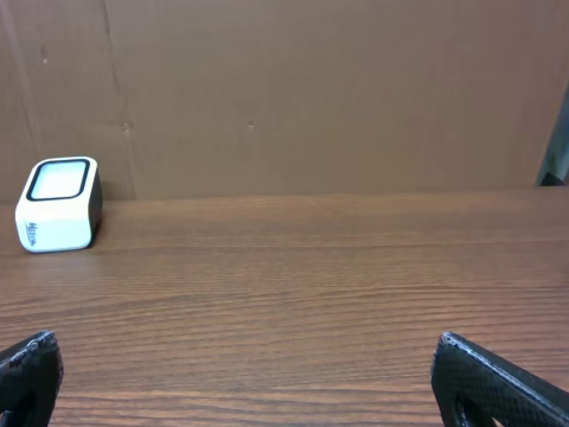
deeper of the surface at (319, 114) and the surface at (180, 272) ... The surface at (319, 114)
camera proximity the surface at (123, 255) vs the surface at (151, 211) ... The surface at (123, 255)
the surface at (379, 87) distance to camera ... 58.2 cm
the surface at (318, 141) distance from lens ... 60.9 cm
the surface at (17, 104) depth estimate ... 53.7 cm
